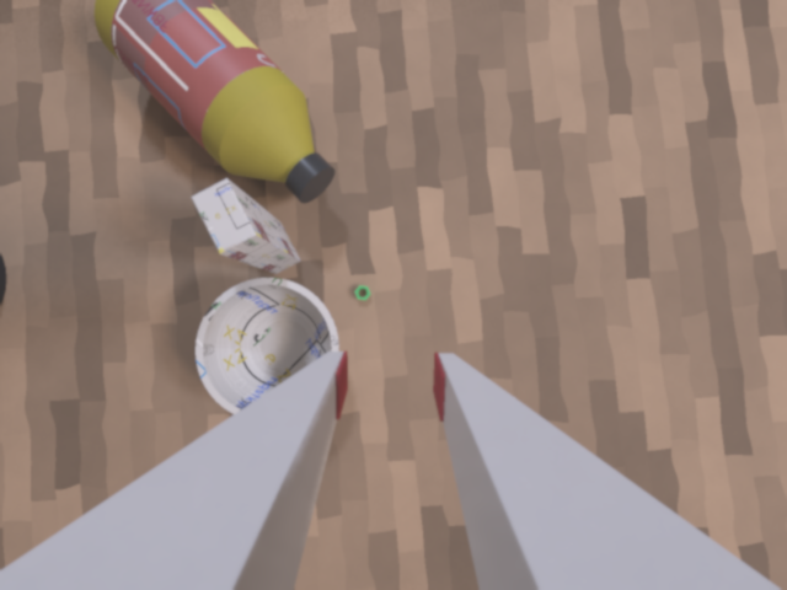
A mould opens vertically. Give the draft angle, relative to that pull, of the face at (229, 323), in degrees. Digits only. 27
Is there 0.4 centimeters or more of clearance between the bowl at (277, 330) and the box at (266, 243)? Yep.
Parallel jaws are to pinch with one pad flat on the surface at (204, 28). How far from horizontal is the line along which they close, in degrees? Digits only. 66
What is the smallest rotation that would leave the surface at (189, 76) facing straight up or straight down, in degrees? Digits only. 19
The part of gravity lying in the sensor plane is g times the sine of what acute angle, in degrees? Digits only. 3
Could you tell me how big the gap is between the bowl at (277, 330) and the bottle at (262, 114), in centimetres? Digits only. 5.1
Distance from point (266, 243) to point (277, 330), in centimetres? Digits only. 8.5
